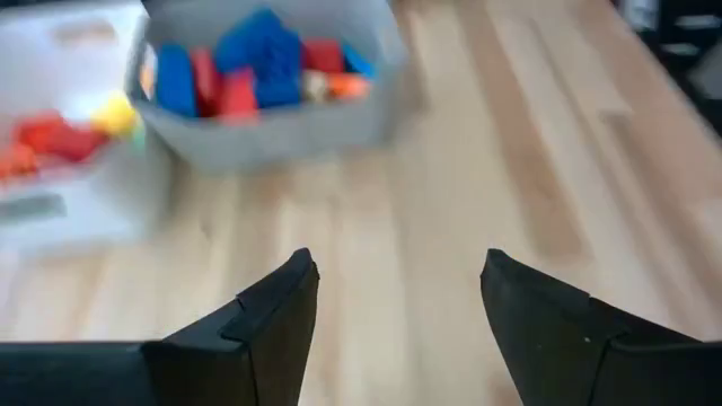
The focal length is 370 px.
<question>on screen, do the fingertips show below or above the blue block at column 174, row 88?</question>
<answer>Below</answer>
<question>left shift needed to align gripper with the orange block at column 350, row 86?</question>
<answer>Yes</answer>
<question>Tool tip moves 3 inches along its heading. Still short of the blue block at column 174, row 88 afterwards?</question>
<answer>Yes</answer>
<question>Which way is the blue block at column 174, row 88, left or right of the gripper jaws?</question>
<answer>Left</answer>
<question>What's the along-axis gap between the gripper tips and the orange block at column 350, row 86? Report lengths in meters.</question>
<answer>Approximately 0.218 meters</answer>
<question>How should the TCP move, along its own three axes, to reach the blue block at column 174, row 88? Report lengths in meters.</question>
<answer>0.149 meters left; 0.046 meters up; 0.181 meters forward</answer>
